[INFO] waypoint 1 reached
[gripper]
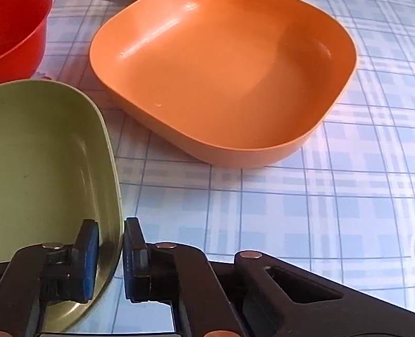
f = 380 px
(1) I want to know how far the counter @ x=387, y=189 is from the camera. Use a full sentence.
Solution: Relative to the camera, the counter @ x=387, y=189 sits at a depth of 216 millimeters.
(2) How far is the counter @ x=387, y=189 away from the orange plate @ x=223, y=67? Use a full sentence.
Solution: The Euclidean distance from the counter @ x=387, y=189 to the orange plate @ x=223, y=67 measures 133 millimeters.
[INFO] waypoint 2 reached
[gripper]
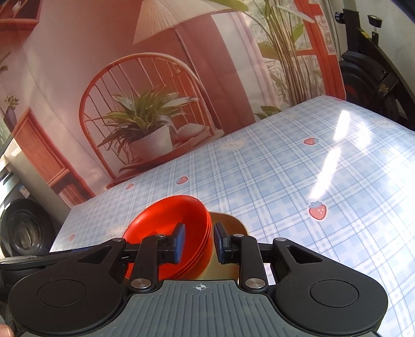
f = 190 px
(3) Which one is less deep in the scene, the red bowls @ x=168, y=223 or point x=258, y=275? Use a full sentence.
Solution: In this photo, of the red bowls @ x=168, y=223 and point x=258, y=275, the one closer to the camera is point x=258, y=275.
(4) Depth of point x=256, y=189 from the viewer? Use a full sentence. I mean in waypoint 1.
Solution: Looking through the camera, point x=256, y=189 is about 212 millimeters away.
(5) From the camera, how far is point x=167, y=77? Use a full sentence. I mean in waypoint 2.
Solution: From the lens, point x=167, y=77 is about 511 millimeters away.
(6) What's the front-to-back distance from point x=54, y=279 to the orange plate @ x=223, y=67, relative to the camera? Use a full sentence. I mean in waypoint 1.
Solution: The range offset of the orange plate @ x=223, y=67 beyond point x=54, y=279 is 173 millimeters.
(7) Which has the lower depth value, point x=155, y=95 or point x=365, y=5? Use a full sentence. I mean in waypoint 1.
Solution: The nearer to the camera, of point x=155, y=95 and point x=365, y=5, is point x=155, y=95.
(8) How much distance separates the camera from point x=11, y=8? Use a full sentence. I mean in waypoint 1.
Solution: Point x=11, y=8 lies at roughly 244 millimeters from the camera.
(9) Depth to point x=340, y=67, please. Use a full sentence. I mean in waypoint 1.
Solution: The image puts point x=340, y=67 at a depth of 236 millimeters.
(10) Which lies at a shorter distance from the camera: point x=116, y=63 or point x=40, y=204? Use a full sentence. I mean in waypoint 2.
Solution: In the depth comparison of point x=116, y=63 and point x=40, y=204, the closer one is point x=116, y=63.
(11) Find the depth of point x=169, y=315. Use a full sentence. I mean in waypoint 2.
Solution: Point x=169, y=315 lies at roughly 44 millimeters from the camera.
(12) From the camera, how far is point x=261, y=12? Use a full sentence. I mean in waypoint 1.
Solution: Measured from the camera, point x=261, y=12 is 275 millimeters away.
